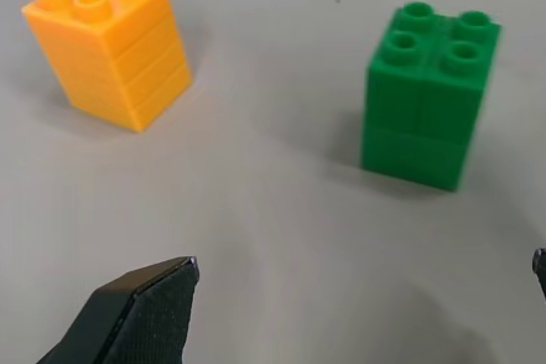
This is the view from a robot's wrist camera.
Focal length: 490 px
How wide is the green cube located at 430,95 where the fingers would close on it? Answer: 3.2 centimeters.
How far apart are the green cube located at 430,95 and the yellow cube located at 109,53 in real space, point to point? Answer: 10.0 centimeters.
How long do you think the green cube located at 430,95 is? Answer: 4.9 centimeters.
